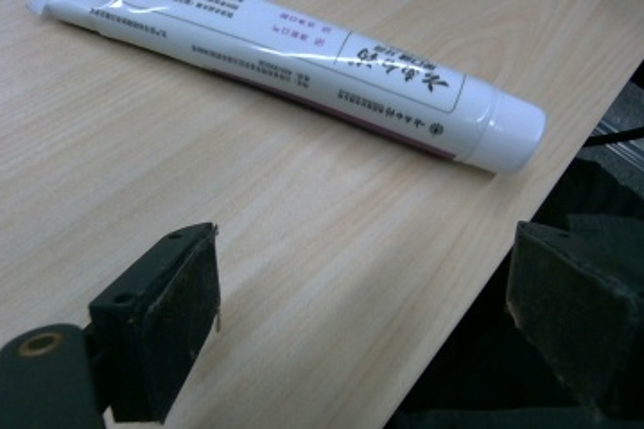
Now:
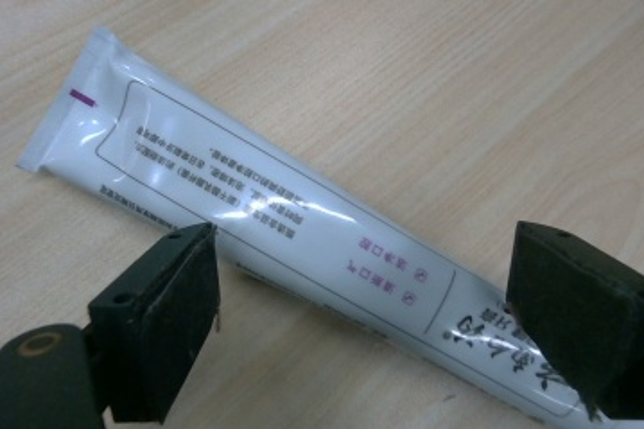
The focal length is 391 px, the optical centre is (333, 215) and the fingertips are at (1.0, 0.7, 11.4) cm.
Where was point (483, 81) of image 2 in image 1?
out of view
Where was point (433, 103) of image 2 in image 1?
out of view
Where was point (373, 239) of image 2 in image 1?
[290, 13]
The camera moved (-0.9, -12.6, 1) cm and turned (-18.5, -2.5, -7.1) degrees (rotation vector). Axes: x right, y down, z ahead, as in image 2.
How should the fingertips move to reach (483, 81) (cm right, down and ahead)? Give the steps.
In image 1: out of view, so can't triangulate
Estimated depth ≈ 14.6 cm
Right of the camera = (x - centre x) × depth / focal length = (483 - 333) × 14.6 / 391 = 5.6 cm
Down from the camera = (y - centre y) × depth / focal length = (81 - 215) × 14.6 / 391 = -5.0 cm
Offset = (right, down, depth) - fingertips = (5.6, -5.0, 14.6) - (1.0, 0.7, 11.4) = (4.6, -5.7, 3.2) cm
Would closing now pinch that exact spot? no
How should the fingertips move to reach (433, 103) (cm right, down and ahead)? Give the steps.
In image 1: out of view, so can't triangulate
Estimated depth ≈ 14.1 cm
Right of the camera = (x - centre x) × depth / focal length = (433 - 333) × 14.1 / 391 = 3.6 cm
Down from the camera = (y - centre y) × depth / focal length = (103 - 215) × 14.1 / 391 = -4.0 cm
Offset = (right, down, depth) - fingertips = (3.6, -4.0, 14.1) - (1.0, 0.7, 11.4) = (2.6, -4.7, 2.7) cm
Would closing now pinch that exact spot? no
